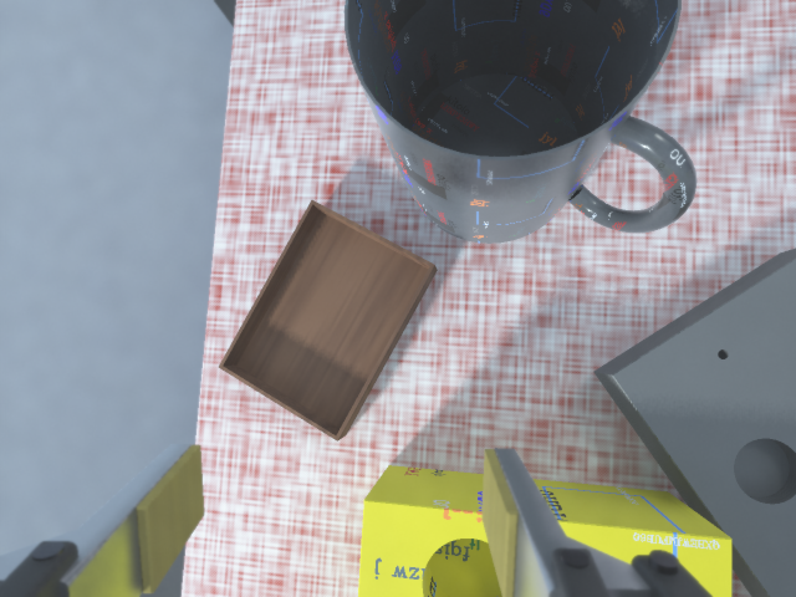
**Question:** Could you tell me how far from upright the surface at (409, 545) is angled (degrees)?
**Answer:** roughly 90 degrees

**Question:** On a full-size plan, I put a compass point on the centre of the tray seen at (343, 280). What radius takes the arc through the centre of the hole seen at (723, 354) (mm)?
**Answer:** roughly 186 mm

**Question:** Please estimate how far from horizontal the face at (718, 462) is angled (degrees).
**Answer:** roughly 0 degrees

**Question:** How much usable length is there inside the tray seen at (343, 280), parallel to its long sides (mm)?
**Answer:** roughly 99 mm

